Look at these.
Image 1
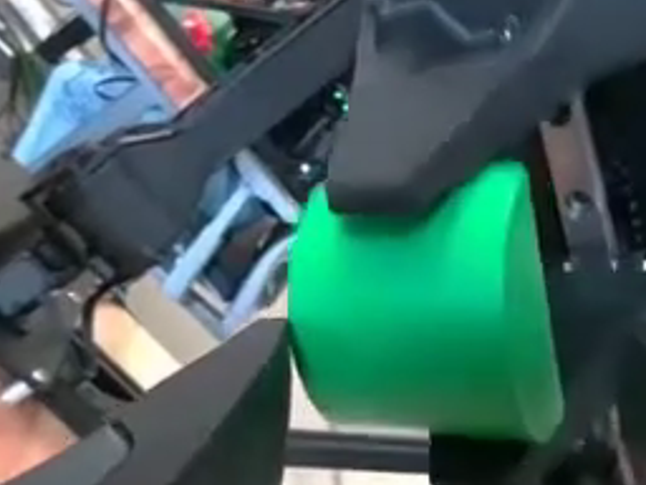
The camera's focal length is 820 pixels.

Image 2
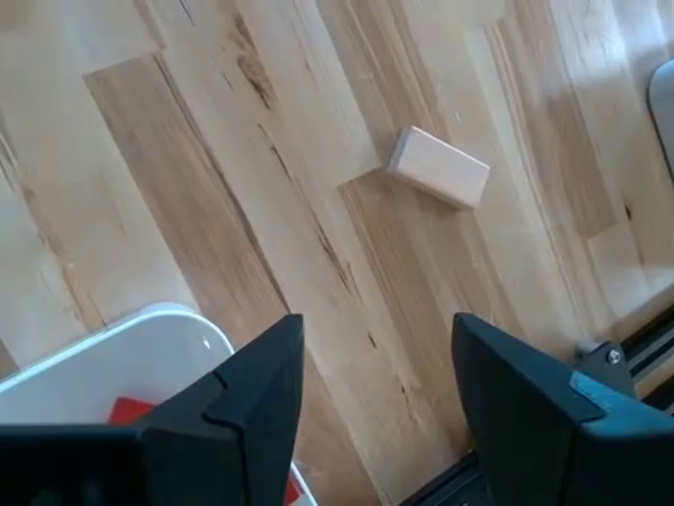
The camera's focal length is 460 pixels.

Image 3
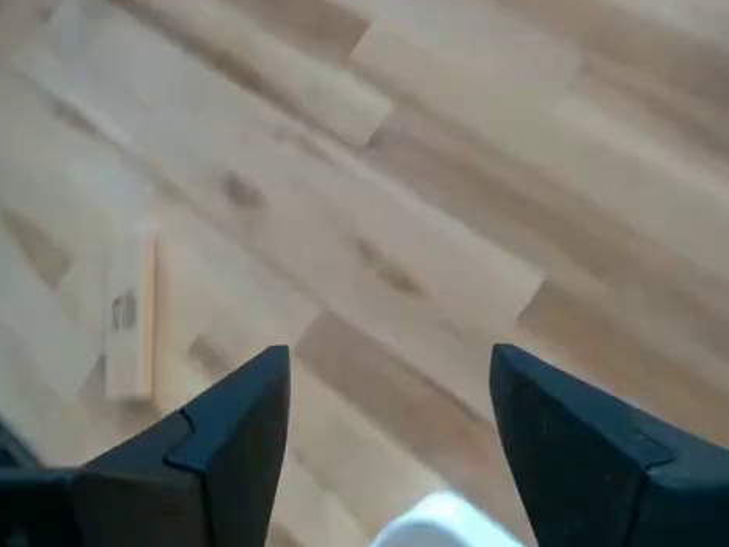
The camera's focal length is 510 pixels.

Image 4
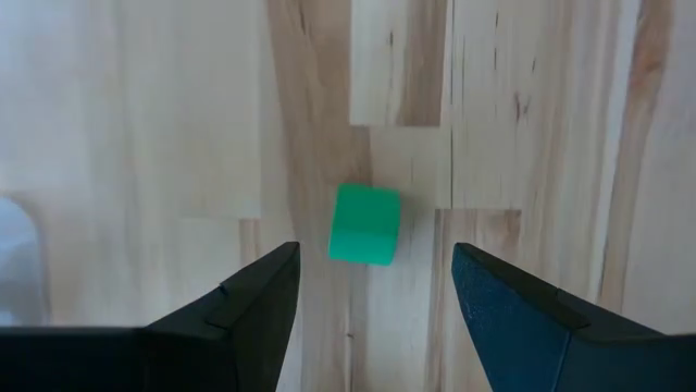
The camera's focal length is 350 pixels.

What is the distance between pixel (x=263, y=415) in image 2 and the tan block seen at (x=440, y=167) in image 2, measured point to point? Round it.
24 centimeters.
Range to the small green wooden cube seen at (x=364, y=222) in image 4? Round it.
17 centimeters.
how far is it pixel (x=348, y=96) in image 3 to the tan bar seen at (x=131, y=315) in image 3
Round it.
22 centimeters.
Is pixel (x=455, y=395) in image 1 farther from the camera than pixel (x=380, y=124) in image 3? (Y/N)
N.
